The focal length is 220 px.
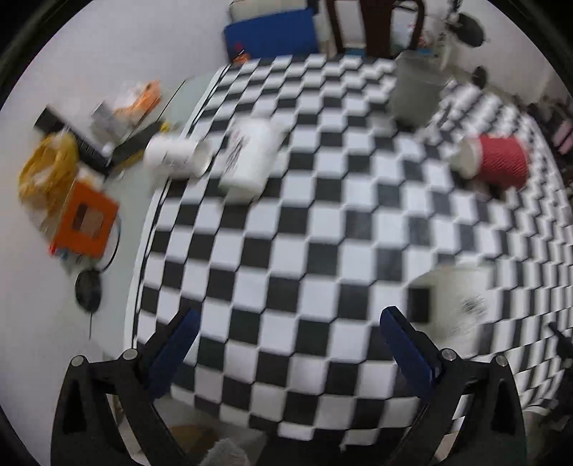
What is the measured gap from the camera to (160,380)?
0.209 feet

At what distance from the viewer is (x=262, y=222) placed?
26.8 centimetres

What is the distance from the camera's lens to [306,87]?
331mm

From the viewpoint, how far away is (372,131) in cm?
28.0

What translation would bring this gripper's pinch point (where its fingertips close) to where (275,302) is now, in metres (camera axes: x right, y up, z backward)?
(-0.014, -0.031, -0.107)

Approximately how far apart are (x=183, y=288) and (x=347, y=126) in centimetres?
32.6

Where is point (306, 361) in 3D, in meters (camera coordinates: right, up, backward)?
(0.020, -0.128, -0.214)

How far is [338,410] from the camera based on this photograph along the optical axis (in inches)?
7.46

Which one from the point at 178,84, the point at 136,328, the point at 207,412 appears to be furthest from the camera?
the point at 178,84

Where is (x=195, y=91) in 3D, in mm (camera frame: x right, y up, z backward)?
(-221, 362, -401)

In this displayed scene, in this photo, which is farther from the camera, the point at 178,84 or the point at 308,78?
the point at 178,84

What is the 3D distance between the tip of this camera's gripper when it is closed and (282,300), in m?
0.110

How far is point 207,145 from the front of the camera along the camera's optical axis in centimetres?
29.5

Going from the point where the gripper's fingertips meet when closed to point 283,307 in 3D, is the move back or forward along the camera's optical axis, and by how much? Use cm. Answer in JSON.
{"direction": "forward", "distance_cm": 10.4}

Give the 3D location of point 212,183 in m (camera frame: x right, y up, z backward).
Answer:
(-0.109, 0.087, -0.299)

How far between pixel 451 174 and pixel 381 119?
0.136 metres

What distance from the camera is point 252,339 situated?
0.230 m

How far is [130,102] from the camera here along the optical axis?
0.369 m

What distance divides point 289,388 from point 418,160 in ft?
1.098

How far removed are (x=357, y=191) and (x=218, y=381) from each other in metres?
0.289

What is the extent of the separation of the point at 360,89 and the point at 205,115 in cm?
29.6

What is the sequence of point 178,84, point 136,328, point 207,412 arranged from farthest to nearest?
point 178,84
point 136,328
point 207,412

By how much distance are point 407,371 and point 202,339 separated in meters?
0.235

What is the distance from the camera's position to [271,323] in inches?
9.13

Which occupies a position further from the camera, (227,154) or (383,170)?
(383,170)

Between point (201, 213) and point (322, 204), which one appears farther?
point (201, 213)

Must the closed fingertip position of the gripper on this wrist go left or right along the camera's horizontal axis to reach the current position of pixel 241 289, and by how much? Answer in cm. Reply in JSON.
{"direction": "left", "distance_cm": 5.3}
